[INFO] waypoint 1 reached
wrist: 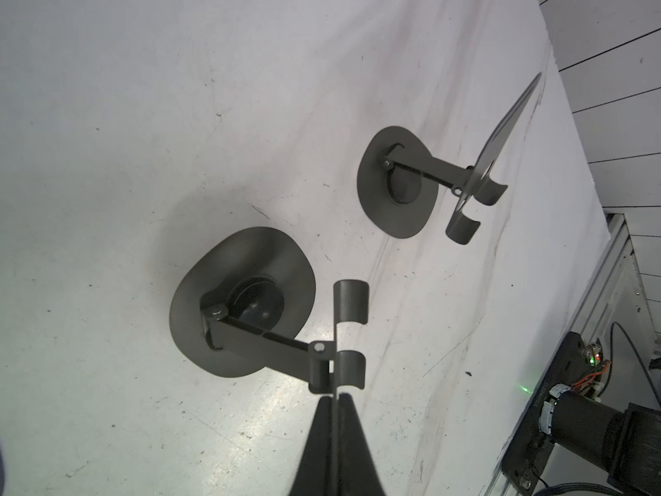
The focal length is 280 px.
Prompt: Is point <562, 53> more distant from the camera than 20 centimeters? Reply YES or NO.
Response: YES

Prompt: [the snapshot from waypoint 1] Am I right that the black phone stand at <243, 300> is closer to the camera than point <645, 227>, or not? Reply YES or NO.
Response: YES

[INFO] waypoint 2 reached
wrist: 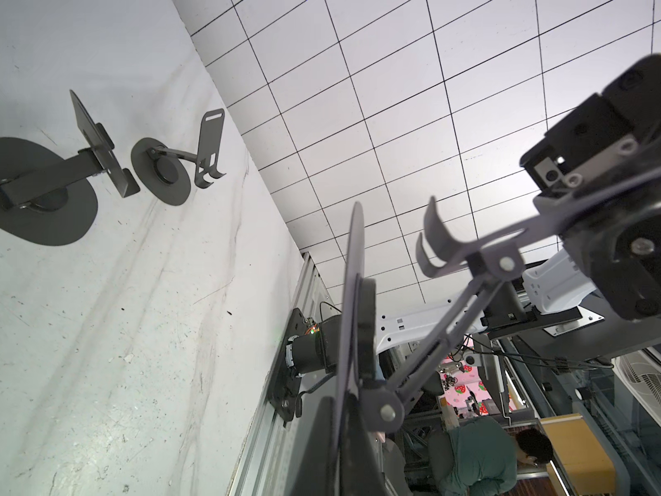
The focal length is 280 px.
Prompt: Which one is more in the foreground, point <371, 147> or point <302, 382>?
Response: Point <302, 382>, by the look of it.

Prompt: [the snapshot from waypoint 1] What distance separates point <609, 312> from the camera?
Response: 43.0 centimeters or so.

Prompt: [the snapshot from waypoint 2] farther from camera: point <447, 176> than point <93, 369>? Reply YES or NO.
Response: YES

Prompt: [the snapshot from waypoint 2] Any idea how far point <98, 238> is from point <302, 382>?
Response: Estimated: 40.6 centimeters.

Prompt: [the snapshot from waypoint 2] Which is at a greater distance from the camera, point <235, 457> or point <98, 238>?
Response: The more distant is point <235, 457>.

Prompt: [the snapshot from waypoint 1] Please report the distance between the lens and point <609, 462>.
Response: It's 29.1 centimeters away.

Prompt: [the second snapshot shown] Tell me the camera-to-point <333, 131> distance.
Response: 61.9 centimeters or so.

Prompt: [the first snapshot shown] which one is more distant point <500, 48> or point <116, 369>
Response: The farther one is point <500, 48>.

